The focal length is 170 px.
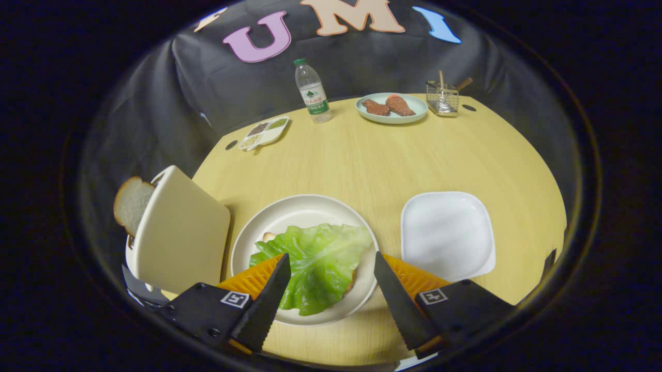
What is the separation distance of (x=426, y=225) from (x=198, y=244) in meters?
0.337

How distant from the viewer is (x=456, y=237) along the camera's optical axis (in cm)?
17.9

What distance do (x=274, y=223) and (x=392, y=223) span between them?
17.9 cm

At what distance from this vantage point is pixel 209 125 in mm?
628

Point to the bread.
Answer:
[268, 236]

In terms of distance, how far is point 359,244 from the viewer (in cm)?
18.4

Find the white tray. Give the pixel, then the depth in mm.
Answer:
(447,235), 185 mm

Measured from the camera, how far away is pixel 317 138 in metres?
0.408

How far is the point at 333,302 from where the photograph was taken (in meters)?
0.151

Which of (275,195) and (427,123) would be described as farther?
(427,123)

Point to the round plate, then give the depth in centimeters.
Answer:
(305, 206), 25.9 centimeters

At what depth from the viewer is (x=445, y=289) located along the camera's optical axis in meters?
0.063

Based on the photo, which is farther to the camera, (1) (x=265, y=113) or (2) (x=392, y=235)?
(1) (x=265, y=113)

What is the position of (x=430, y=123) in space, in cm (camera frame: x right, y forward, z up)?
(25.5, 36.7, 21.4)

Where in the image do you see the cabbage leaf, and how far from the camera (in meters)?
(318, 258), 0.178 meters

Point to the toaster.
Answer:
(181, 232)

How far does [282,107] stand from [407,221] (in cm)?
79.0

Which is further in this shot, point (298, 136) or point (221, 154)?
point (221, 154)

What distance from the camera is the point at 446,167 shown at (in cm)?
26.3

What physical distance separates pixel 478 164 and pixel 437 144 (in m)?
0.106

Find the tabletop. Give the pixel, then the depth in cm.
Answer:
(362,160), 31.9 cm

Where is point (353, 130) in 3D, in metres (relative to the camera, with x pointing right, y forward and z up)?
(0.045, 0.400, 0.179)

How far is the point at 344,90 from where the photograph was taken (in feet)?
2.039
